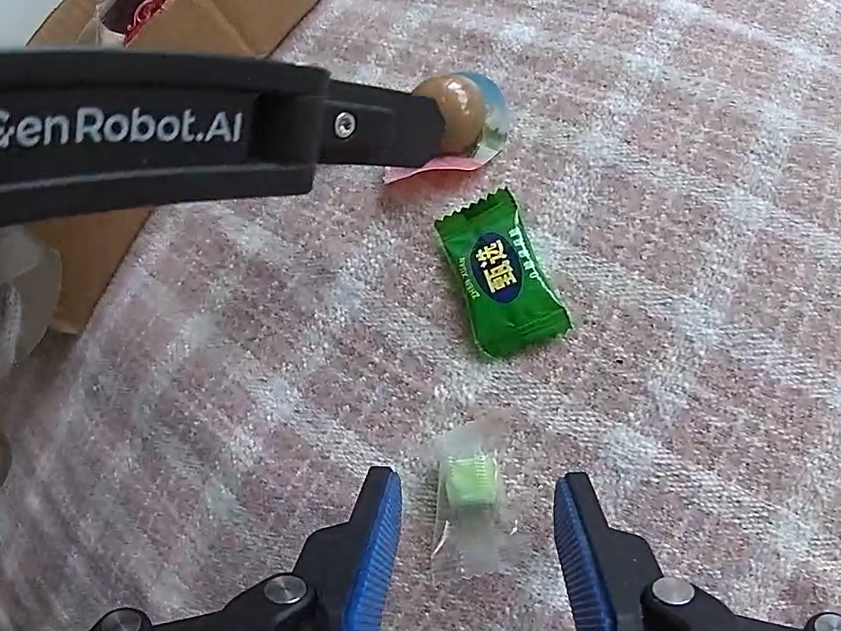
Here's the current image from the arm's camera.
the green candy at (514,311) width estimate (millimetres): 22
